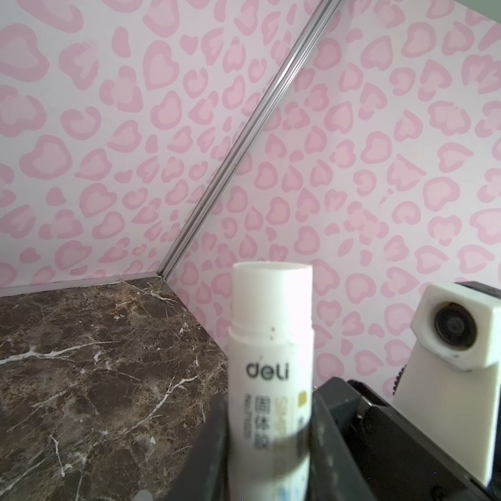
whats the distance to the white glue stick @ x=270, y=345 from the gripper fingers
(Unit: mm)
35 mm from the fingertips.
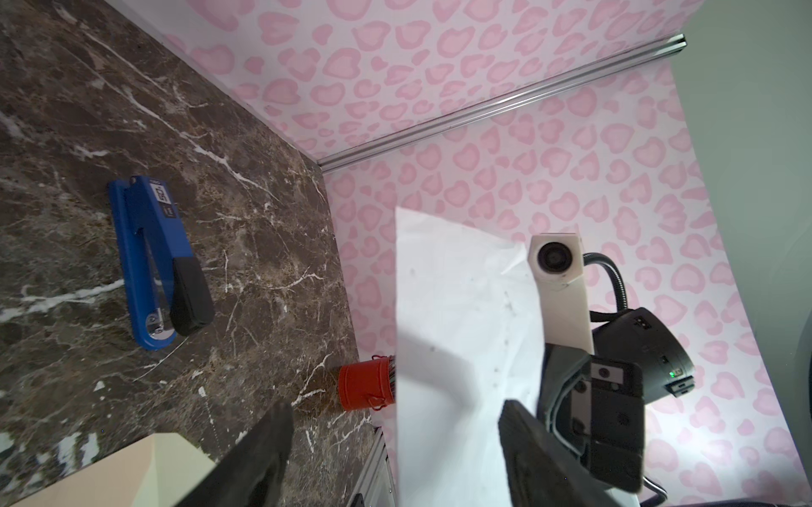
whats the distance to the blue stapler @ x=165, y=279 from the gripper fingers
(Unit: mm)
265 mm from the fingertips.
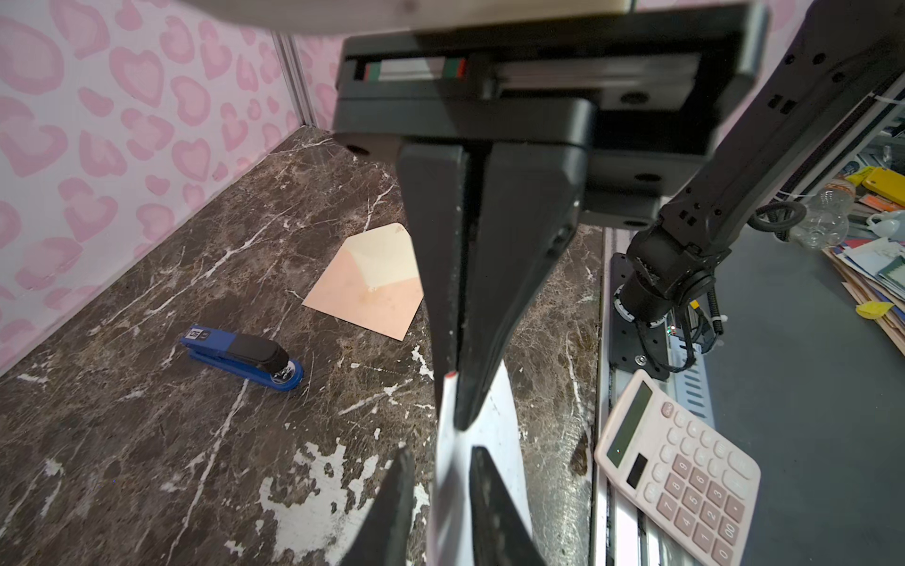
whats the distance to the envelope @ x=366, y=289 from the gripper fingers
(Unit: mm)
401 mm from the fingertips.
